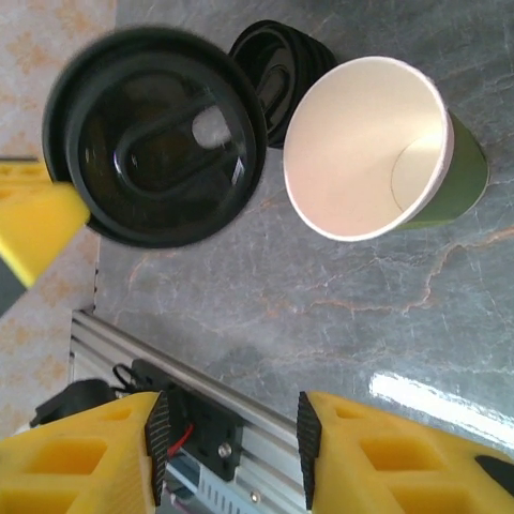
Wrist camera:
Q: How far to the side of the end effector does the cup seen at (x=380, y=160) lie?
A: Best guess: 10.2 cm to the right.
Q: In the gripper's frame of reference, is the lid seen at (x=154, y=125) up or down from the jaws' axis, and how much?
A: You'd move 4.8 cm up.
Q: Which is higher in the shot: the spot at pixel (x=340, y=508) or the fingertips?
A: In the shot, the fingertips appear higher than the spot at pixel (x=340, y=508).
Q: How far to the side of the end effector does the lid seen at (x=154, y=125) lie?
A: Best guess: 2.9 cm to the left.
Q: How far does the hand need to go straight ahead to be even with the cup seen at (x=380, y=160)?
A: Approximately 21.6 cm.
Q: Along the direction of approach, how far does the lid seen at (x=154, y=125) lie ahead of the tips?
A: 9.0 cm in the pointing direction.
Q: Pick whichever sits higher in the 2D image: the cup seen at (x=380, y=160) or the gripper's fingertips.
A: The cup seen at (x=380, y=160) is higher in the 2D image.
